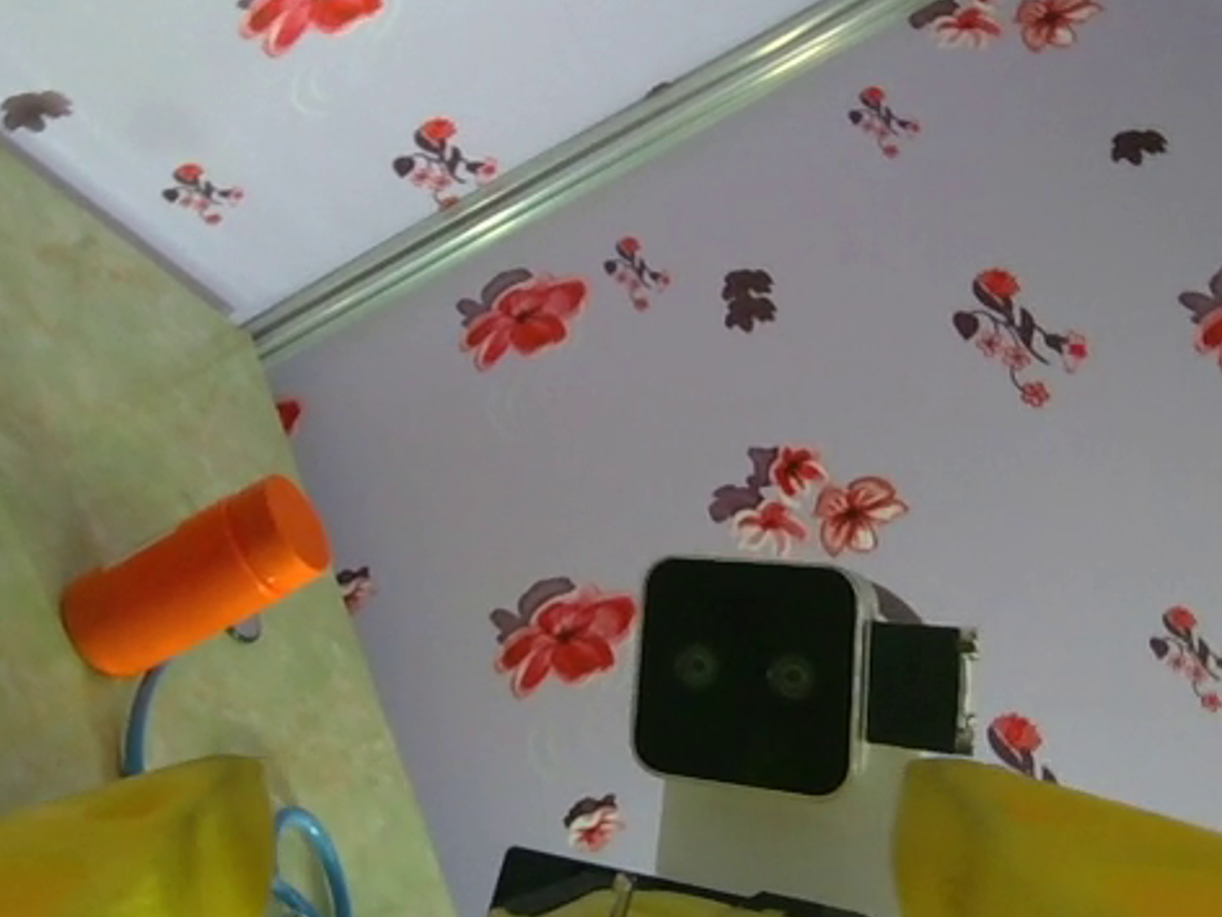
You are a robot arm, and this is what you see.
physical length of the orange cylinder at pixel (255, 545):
0.118 m
